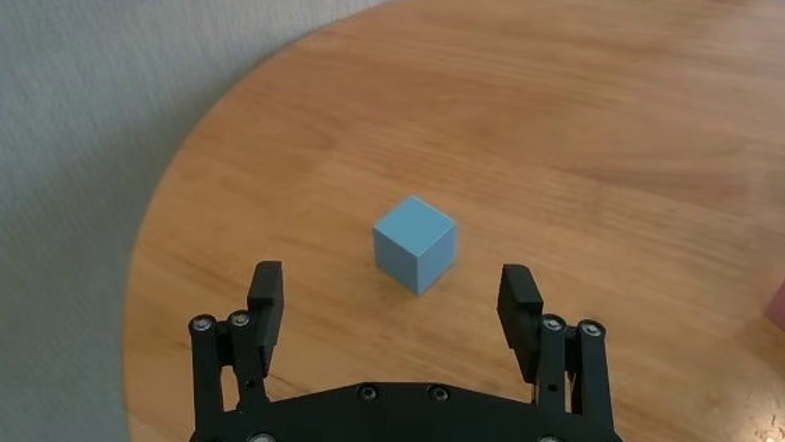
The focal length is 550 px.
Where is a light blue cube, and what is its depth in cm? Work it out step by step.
Position in the image: (414, 239)
Endpoints: (386, 271), (444, 214)
Span in the image = √((444 − 386)² + (271 − 214)²) = 81 px
Real span ≈ 4.2 cm
Depth = focal length × real span / span in the image = 550 × 4.2 / 81 = 28.5 cm
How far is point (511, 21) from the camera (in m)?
0.486
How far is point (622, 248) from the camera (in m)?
0.284
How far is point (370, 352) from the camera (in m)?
0.250
